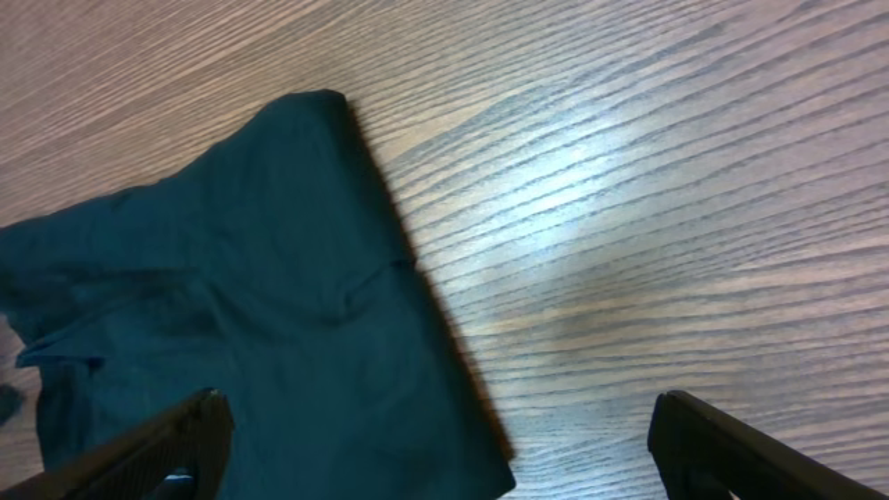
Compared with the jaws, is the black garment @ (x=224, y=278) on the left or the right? left
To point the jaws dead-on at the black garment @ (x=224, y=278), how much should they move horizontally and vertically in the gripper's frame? left: 0.144 metres; down: 0.070 metres
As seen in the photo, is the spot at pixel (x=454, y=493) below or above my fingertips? below
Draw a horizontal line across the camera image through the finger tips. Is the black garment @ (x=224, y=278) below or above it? above
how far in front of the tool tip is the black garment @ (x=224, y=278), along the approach 0.188 metres
